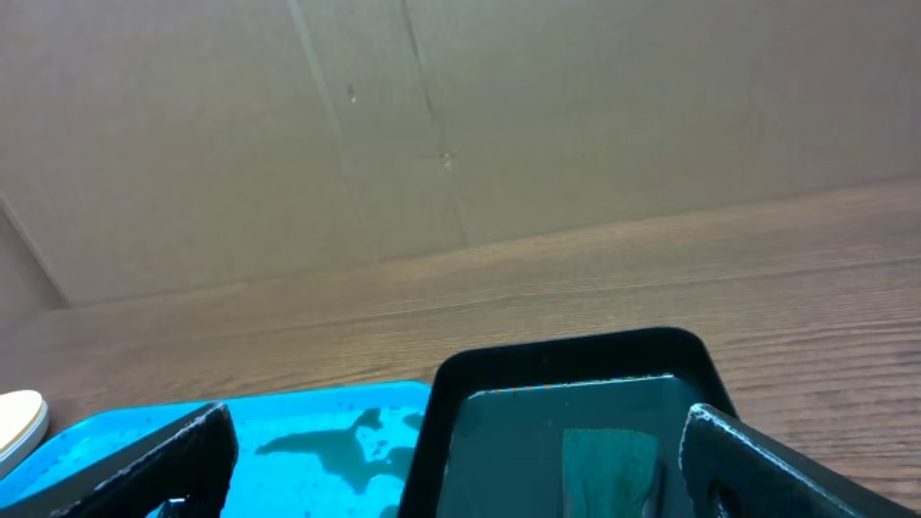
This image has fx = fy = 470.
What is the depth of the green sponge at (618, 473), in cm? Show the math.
Actual span ≈ 4.9 cm
Edges: (563, 473), (658, 473)
Span in pixels = 658 - 563 = 95 px
Depth = focal length × actual span / span in pixels = 470 × 4.9 / 95 = 24.2 cm
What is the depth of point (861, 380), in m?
0.300
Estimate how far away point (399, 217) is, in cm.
67.3
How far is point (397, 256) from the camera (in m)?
0.701
